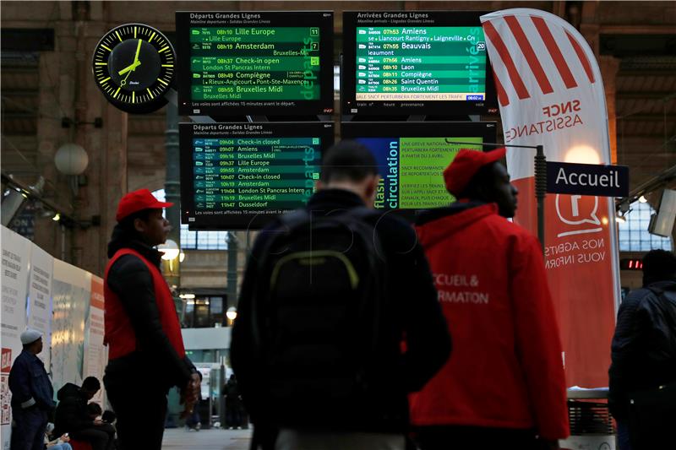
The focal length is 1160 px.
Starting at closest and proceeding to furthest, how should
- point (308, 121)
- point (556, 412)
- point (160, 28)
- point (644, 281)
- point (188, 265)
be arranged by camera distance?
1. point (556, 412)
2. point (644, 281)
3. point (308, 121)
4. point (160, 28)
5. point (188, 265)

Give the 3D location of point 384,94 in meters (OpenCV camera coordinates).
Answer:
(0.37, -1.02, 9.11)

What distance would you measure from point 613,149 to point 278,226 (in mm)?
18642

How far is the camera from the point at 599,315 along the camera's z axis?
9961 millimetres

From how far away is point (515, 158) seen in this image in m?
10.5

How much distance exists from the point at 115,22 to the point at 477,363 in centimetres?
2447

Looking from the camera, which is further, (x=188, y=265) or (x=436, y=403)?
(x=188, y=265)

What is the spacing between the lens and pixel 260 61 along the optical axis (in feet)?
30.2

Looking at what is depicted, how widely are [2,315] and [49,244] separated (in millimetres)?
17171

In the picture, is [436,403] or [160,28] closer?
[436,403]

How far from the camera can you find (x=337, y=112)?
109 ft

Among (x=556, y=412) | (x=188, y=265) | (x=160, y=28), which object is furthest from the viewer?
(x=188, y=265)

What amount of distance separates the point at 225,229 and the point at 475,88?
2.27 metres

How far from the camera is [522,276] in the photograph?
4059mm

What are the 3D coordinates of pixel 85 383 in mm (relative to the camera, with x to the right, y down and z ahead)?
(-3235, 2037, 14938)

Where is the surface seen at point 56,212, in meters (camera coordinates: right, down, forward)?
(-6.78, -0.30, 28.02)

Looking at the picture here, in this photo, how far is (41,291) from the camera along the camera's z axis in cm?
1558

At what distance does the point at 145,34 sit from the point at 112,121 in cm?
1860

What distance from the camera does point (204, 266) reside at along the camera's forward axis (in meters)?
63.4

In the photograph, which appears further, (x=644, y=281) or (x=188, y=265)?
(x=188, y=265)

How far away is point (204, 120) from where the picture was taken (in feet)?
30.5

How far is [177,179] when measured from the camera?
57.4 feet

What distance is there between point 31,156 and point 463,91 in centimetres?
3530
